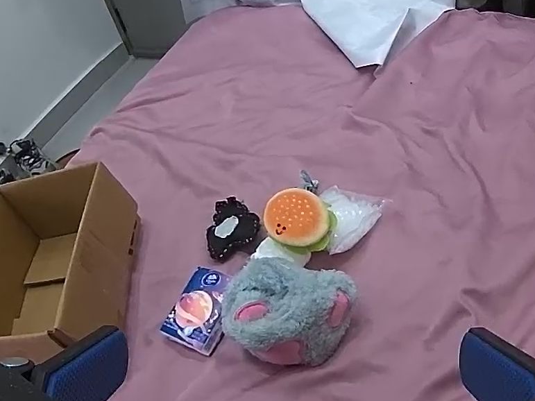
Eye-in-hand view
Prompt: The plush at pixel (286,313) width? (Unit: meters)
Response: roughly 0.097 m

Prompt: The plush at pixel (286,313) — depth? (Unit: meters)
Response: 0.363 m.

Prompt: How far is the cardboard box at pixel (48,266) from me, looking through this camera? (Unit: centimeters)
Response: The cardboard box at pixel (48,266) sits about 55.0 cm away.

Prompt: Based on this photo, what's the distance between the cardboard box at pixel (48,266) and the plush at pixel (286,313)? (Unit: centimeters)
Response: Estimated: 33.5 cm.

